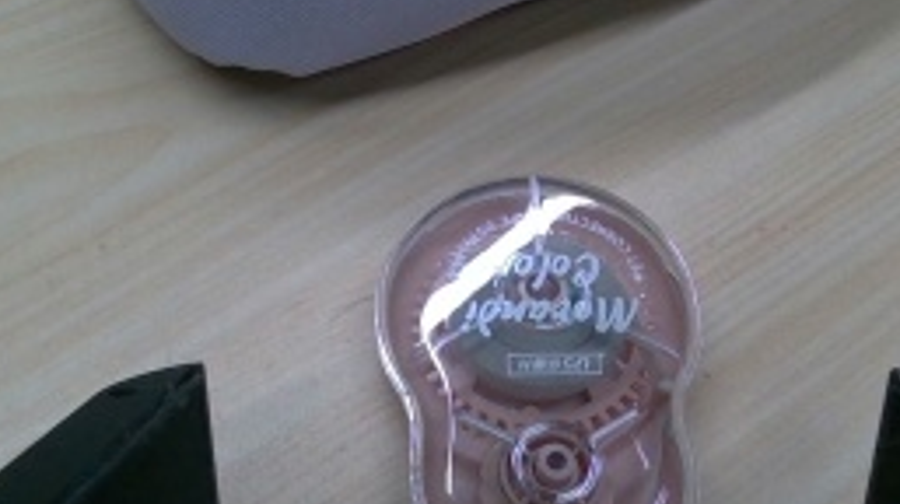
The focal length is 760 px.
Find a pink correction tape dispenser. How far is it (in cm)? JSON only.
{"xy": [537, 288], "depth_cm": 12.8}
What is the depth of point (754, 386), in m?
0.129
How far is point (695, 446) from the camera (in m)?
0.124
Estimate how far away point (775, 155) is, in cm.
15.6
